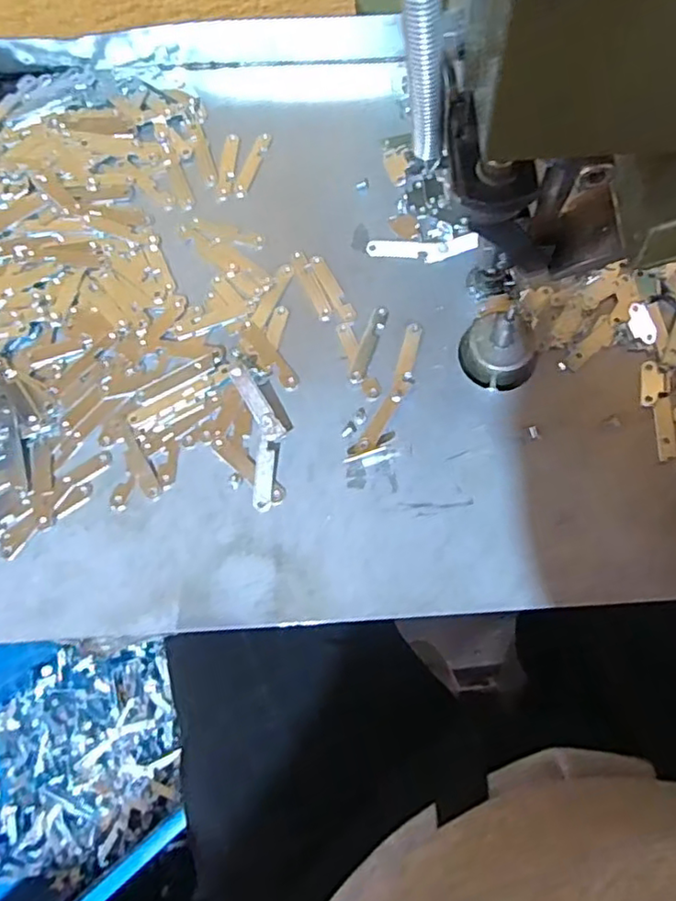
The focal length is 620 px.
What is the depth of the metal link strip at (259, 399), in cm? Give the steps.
Edges: (242, 366), (281, 440)
Actual size ~ 4.9 cm
Apparent size = sqrt((281 - 242)**2 + (440 - 366)**2) = 84 px
Distance = focal length * actual size / apparent size = 620 * 4.9 / 84 = 36.2 cm
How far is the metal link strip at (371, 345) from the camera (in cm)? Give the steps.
Edges: (382, 308), (354, 383)
Actual size ~ 5.1 cm
Apparent size = sqrt((382 - 354)**2 + (383 - 308)**2) = 80 px
Distance = focal length * actual size / apparent size = 620 * 5.1 / 80 = 39.5 cm
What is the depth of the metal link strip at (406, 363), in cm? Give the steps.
Edges: (414, 324), (398, 402)
Actual size ~ 5.0 cm
Apparent size = sqrt((414 - 398)**2 + (402 - 324)**2) = 80 px
Distance = focal length * actual size / apparent size = 620 * 5.0 / 80 = 38.8 cm
